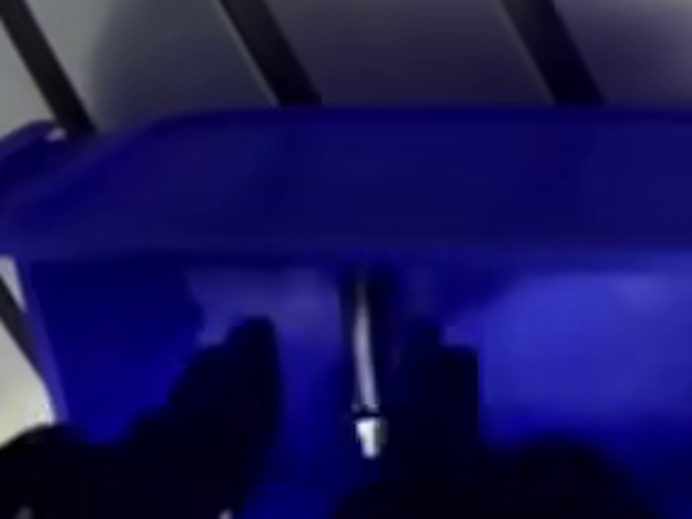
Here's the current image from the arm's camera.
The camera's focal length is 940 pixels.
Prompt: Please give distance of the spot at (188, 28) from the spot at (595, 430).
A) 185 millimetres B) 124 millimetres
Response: B

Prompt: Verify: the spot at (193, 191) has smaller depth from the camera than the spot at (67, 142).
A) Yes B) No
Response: A

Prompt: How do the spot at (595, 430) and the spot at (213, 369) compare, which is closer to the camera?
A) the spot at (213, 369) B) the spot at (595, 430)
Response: A

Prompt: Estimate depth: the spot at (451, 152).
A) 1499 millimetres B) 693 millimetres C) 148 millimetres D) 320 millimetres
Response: C

